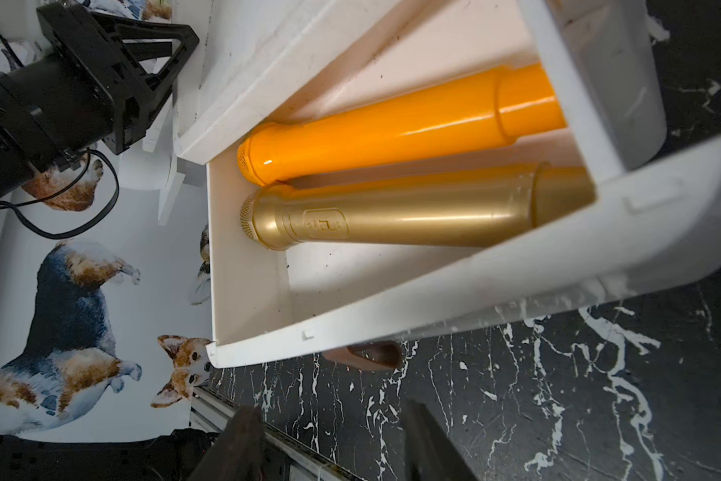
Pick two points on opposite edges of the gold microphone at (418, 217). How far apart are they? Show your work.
True size ≈ 3.1 cm
Endpoints: (415, 176), (420, 244)
Size in pixels = √((420 − 415)² + (244 − 176)²) = 68 px
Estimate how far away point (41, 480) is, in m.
0.339
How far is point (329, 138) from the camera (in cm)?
21.0
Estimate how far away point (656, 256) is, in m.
0.069
